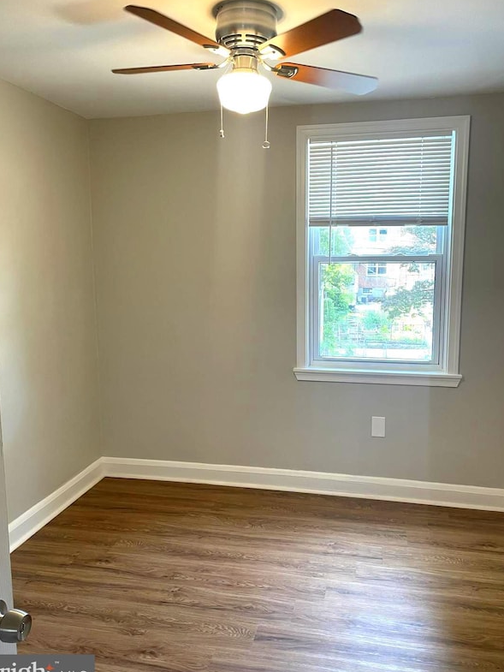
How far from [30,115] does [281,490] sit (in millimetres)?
2747

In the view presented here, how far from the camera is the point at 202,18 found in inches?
81.2

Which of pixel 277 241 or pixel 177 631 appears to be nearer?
pixel 177 631

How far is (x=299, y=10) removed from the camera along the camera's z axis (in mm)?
1972

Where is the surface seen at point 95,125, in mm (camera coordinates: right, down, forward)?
(-1035, -1392, 3493)

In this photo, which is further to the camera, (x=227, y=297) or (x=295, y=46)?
(x=227, y=297)

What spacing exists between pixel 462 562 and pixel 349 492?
880 millimetres

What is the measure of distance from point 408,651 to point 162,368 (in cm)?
222

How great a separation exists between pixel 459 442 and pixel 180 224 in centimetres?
224

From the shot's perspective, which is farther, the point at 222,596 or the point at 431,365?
the point at 431,365

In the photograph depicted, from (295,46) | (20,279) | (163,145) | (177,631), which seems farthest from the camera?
(163,145)

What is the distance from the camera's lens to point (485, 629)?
2249mm

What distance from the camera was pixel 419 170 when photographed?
3172 mm

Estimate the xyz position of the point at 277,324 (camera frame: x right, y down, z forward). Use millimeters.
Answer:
(166, -78, 3439)

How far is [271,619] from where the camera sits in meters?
2.33

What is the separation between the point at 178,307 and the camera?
11.7 feet

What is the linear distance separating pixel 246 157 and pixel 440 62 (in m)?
1.26

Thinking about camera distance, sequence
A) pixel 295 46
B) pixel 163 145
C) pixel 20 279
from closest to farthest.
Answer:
pixel 295 46
pixel 20 279
pixel 163 145

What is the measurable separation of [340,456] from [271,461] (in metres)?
0.46

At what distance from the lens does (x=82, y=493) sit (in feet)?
11.7

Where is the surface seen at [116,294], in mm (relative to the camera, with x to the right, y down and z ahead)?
(-927, -282, 3639)

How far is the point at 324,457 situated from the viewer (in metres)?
3.51

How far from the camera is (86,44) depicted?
226cm
